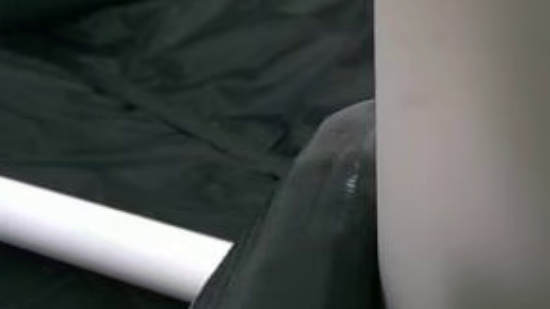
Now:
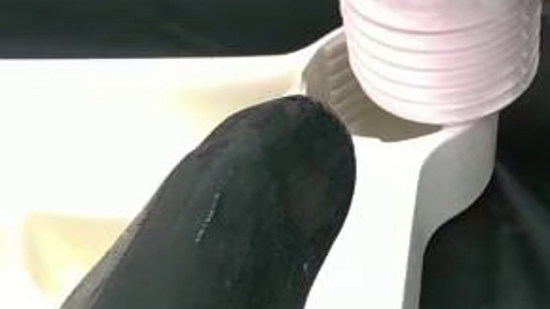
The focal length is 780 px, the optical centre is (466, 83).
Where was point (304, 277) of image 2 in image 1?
on the gripper
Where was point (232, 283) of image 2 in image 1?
on the gripper
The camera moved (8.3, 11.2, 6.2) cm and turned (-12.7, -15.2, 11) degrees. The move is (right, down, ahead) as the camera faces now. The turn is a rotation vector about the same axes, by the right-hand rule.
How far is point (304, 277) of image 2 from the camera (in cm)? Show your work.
Same point in image 1: it moves with the camera, so can't triangulate
Depth by eye ≈ 8.4 cm
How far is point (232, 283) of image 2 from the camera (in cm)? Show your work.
Same point in image 1: it moves with the camera, so can't triangulate
Depth by eye ≈ 6.4 cm
